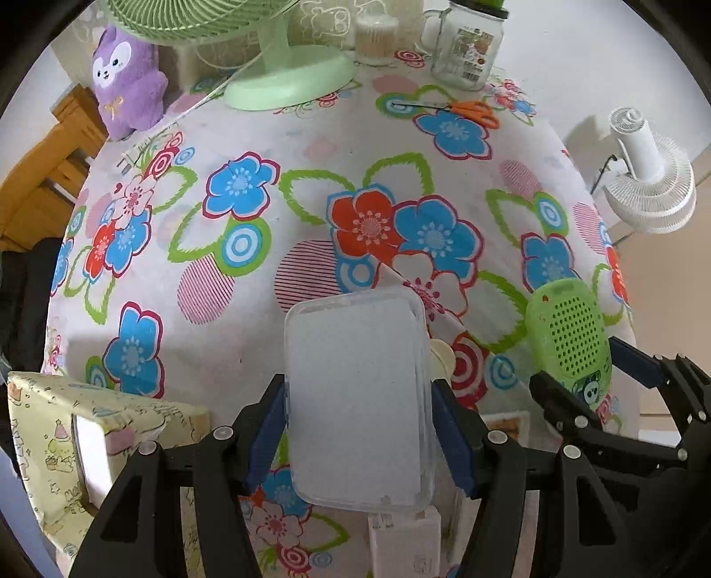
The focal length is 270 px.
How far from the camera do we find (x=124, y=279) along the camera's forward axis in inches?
7.35

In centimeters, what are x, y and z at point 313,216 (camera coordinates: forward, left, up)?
(19.9, 3.4, 7.2)

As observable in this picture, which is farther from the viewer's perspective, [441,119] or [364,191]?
[441,119]

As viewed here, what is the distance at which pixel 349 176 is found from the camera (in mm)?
208

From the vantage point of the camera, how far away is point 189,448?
0.07m

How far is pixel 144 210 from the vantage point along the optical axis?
20.5 cm

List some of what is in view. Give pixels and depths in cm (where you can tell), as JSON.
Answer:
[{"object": "yellow patterned box", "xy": [88, 422]}, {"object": "white fan", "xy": [648, 187]}, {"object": "translucent white plastic box", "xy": [352, 347], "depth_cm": 9.7}, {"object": "flowered tablecloth", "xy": [248, 283], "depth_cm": 18.6}, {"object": "green case", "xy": [564, 329], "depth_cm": 13.1}]

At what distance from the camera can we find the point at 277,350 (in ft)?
0.57

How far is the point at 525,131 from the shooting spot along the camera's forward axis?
235mm

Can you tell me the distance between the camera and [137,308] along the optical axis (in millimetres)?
180

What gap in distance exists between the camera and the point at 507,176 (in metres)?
0.21

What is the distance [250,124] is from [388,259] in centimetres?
21.9

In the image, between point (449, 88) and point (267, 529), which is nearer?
point (267, 529)

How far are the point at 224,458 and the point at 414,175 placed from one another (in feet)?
0.76

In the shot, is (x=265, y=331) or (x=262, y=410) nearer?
(x=262, y=410)

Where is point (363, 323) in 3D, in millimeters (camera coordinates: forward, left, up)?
(98, -2, -5)

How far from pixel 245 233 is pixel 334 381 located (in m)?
0.15

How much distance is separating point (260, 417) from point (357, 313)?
5.1cm
